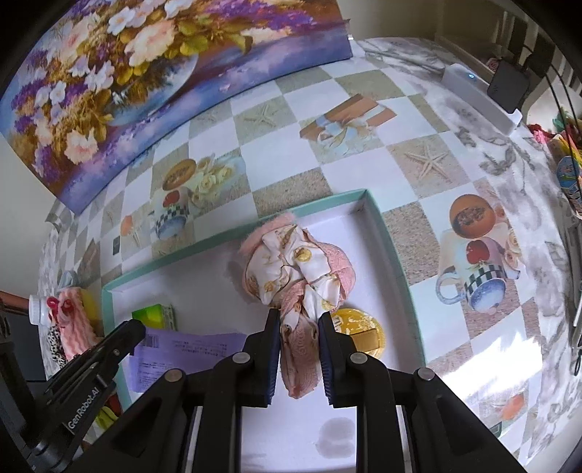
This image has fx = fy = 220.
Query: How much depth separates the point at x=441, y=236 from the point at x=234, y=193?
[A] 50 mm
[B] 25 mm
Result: [A] 50 mm
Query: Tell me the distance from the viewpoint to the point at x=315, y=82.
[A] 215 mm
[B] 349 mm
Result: [A] 215 mm
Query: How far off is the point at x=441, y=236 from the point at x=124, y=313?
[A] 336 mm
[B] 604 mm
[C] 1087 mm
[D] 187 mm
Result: [A] 336 mm
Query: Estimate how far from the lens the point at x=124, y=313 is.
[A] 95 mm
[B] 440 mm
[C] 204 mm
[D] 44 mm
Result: [C] 204 mm
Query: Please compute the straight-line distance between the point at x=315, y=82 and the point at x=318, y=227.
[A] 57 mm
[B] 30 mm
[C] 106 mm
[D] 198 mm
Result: [D] 198 mm
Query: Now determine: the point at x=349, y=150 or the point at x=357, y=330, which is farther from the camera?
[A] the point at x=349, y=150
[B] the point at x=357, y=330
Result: [A] the point at x=349, y=150
